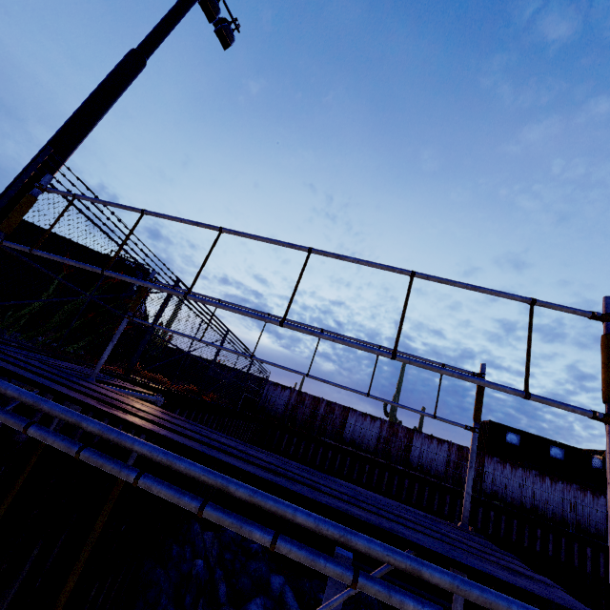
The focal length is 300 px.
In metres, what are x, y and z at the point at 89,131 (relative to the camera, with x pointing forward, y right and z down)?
(5.47, -3.87, -3.12)

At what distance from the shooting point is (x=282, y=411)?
19688 mm

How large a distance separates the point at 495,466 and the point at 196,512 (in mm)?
21201

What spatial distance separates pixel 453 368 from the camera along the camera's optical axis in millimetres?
2939

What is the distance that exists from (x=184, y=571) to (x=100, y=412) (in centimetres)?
1163

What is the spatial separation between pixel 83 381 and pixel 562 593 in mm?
3503

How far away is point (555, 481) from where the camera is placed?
16750mm

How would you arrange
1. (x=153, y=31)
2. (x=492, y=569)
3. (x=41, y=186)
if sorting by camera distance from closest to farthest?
1. (x=492, y=569)
2. (x=41, y=186)
3. (x=153, y=31)

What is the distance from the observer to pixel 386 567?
2432mm

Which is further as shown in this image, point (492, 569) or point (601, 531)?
point (601, 531)

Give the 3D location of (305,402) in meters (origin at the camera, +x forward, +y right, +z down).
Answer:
(19.75, 0.03, 6.33)

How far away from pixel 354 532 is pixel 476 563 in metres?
0.61

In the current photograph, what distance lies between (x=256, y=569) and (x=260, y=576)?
281 mm

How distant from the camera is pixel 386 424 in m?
18.8

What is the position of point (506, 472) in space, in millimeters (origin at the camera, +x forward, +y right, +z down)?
(17156, 11339, 9409)

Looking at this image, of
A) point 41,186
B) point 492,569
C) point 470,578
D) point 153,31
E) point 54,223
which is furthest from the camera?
point 470,578

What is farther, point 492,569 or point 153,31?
point 153,31

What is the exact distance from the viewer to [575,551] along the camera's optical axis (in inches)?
537

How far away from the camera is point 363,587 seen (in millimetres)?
1199

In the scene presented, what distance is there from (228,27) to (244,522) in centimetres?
1117

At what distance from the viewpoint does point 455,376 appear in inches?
58.5

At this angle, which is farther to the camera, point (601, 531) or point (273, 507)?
point (601, 531)

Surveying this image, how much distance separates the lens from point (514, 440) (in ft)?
72.2
